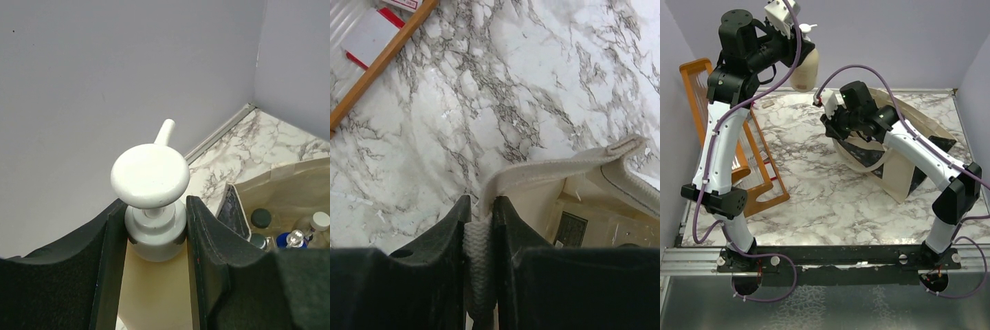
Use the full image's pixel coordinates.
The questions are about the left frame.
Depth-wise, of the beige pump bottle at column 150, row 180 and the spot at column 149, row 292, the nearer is the beige pump bottle at column 150, row 180.
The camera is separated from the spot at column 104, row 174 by 643 millimeters.
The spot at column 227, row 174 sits 777 millimeters from the camera.
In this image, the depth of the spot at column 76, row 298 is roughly 63 millimeters.
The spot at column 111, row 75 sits 521 millimeters from the camera.
